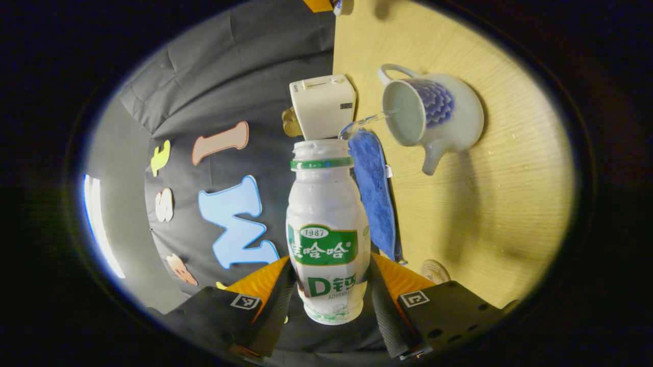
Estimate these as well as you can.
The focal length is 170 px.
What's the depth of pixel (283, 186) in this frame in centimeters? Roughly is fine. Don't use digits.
fifty-six centimetres
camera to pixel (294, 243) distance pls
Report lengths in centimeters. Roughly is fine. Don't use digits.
nine centimetres
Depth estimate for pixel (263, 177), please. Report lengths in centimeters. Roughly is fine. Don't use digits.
fifty-seven centimetres
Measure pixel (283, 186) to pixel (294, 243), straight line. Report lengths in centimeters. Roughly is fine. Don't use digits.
forty-nine centimetres
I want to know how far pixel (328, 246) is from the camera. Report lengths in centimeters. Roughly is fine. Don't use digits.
nine centimetres
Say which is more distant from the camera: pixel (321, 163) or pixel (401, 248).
pixel (401, 248)
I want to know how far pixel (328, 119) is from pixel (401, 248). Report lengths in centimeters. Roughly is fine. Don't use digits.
forty-five centimetres
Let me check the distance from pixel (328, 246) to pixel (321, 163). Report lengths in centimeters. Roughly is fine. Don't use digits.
five centimetres
